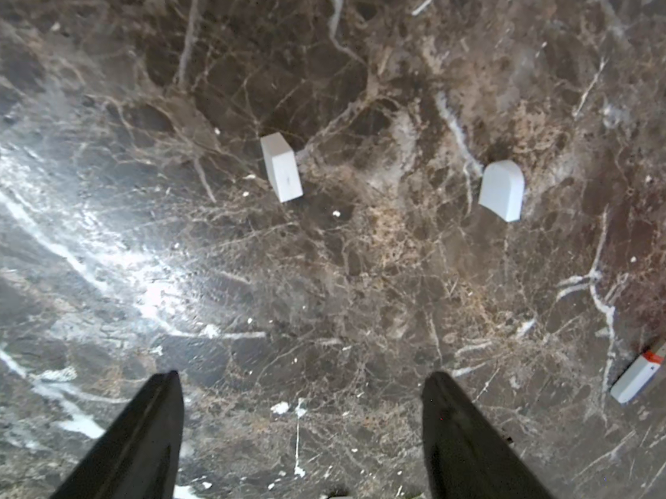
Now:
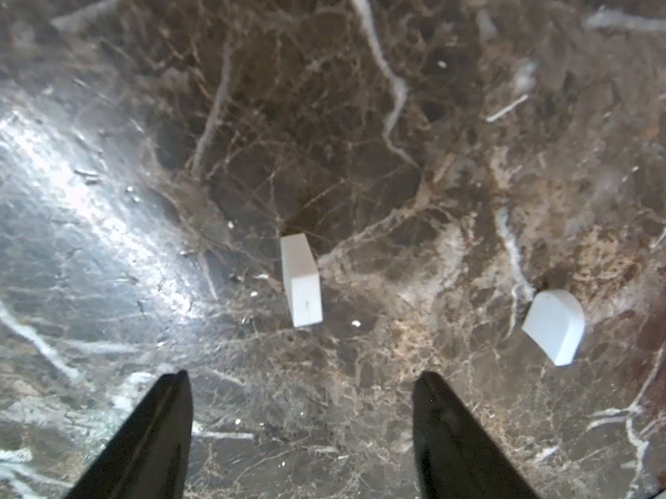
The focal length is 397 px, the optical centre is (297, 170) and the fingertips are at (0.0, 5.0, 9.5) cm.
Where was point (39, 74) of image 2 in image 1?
[47, 13]
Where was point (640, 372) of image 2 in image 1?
[592, 237]
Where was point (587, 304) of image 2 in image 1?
[530, 175]
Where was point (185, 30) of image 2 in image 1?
out of view
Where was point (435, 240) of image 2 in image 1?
[389, 128]
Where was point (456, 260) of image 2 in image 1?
[410, 145]
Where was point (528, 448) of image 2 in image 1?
[508, 324]
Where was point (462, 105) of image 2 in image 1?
[389, 3]
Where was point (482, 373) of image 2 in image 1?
[453, 251]
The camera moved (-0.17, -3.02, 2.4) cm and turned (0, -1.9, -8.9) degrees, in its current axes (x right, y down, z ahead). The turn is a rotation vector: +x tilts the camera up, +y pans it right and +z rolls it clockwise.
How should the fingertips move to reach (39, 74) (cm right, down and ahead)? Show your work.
In image 1: (47, 13)
Lens distortion: small
With the camera's turn undone = (47, 13) rotated by (0, 1.9, 8.9) degrees = (91, -19)
Shift in y = -19 − 74 = -93 px
Pixels from centre = -19 − 170 = -189 px
Depth = (focal length × move down − pixels from centre × move ahead) / shift = (397 × (-3.02) − (-189) × 2.4) / (-93) = (-1198.94 − (-453.6)) / (-93) = -745.34 / (-93) = 8.0 cm
Right of the camera = (x − centre x) × depth / focal length = (39 − 297) × 8.0 / 397 = -5.2 cm
Down from the camera = (y − centre y) × depth / focal length = (74 − 170) × 8.0 / 397 = -1.9 cm
Offset = (right, down, depth) − fingertips = (-5.2, -1.9, 8.0) − (0.0, 5.0, 9.5) = (-5.2, -6.9, -1.5) cm
Would the fingertips close on that exact spot? no
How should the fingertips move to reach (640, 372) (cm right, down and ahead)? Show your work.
In image 1: (592, 237)
Lens distortion: small, but non-square pixels can throw off triangulation
Depth ≈ 18.7 cm
Right of the camera ≈ 16.3 cm
Down from the camera ≈ 9.0 cm
Offset = (right, down, depth) − fingertips = (16.3, 9.0, 18.7) − (0.0, 5.0, 9.5) = (16.3, 4.0, 9.2) cm
Would the fingertips close on that exact spot? no
